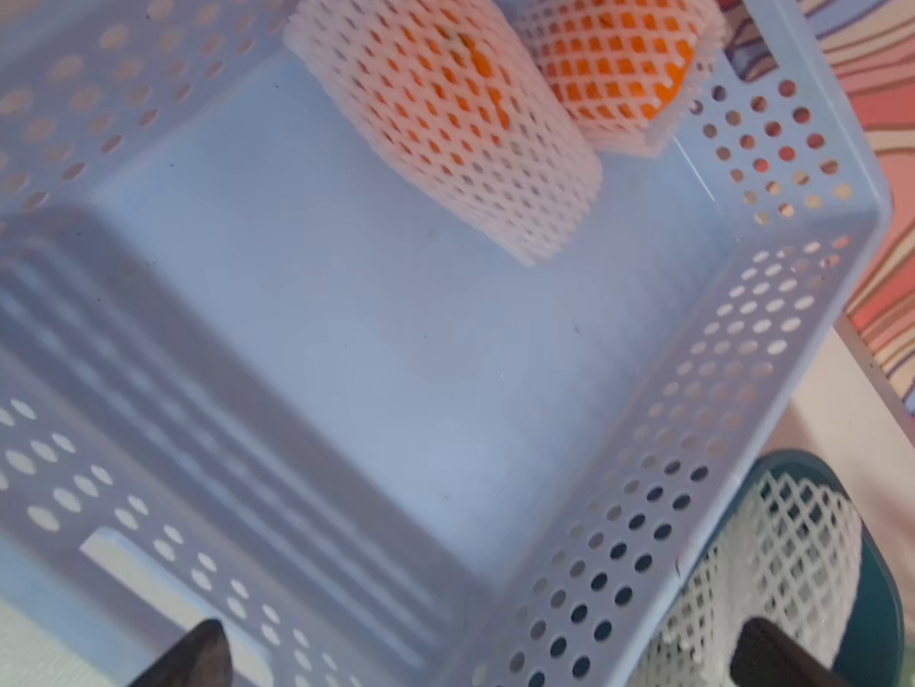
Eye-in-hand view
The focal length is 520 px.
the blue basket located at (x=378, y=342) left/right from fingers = Left 5 cm.
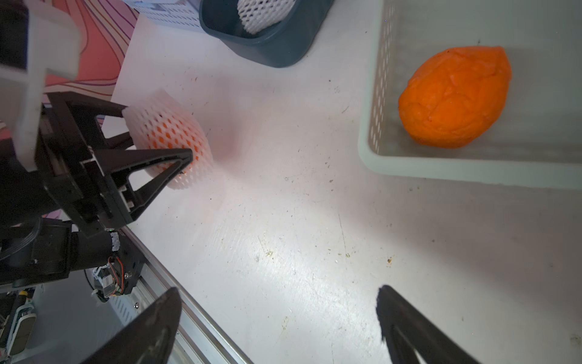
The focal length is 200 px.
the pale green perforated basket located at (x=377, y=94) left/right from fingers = Right 7 cm.
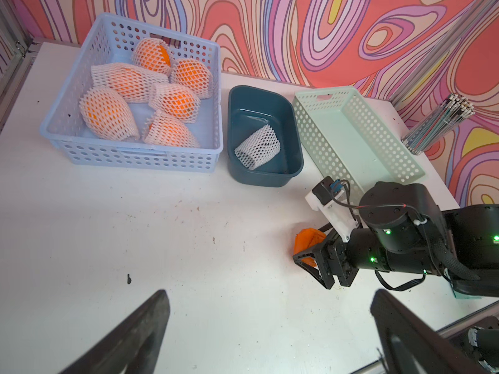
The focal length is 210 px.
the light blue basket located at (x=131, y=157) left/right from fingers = Left 24 cm.
